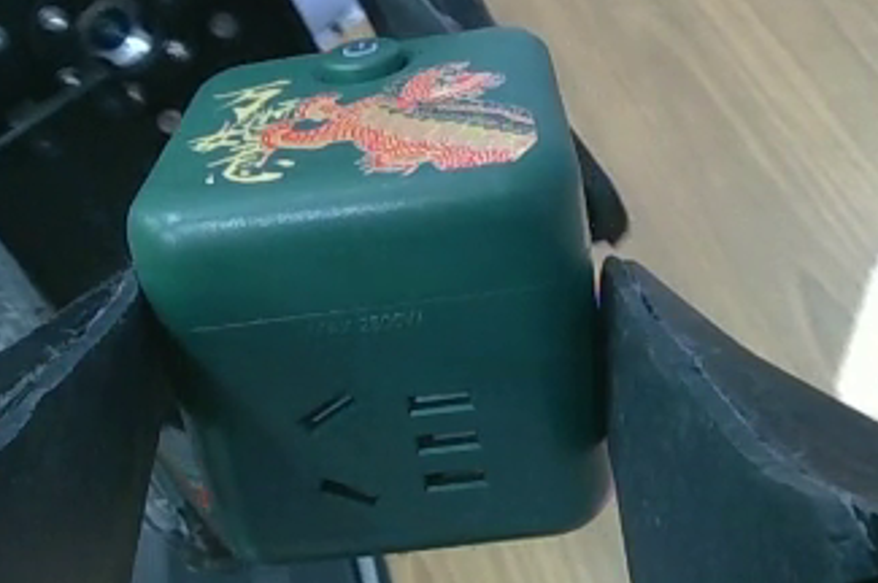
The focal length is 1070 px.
Prompt: How far should the jaws open to grab the dark green cube plug, in metres? Reply in plain English.
Response: It's about 0.053 m across.

Prompt: What's the depth to the dark green cube plug, in metres? Reply in plain English.
Response: 0.126 m.

